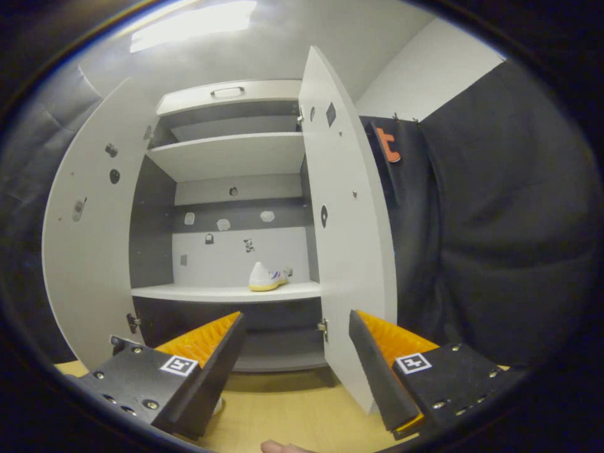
Judging by depth only, is the spot at pixel (389, 162) nearer to the viewer than the spot at pixel (378, 335)?

no

am i right that the spot at pixel (151, 313) is further from camera than the spot at pixel (302, 280)

no

Please compute the straight-line distance between the spot at pixel (389, 162) and the spot at pixel (151, 313). Answer in cm.

125.5 cm

What is the true 3D distance from the spot at pixel (402, 346) to the spot at pixel (302, 280), in cm?

62.5 cm

quick q: the spot at pixel (402, 346) farther from cam than the spot at pixel (420, 147)?

no

What depth would a depth sensor at the camera report for the spot at pixel (407, 358), in cm?

6.4 cm

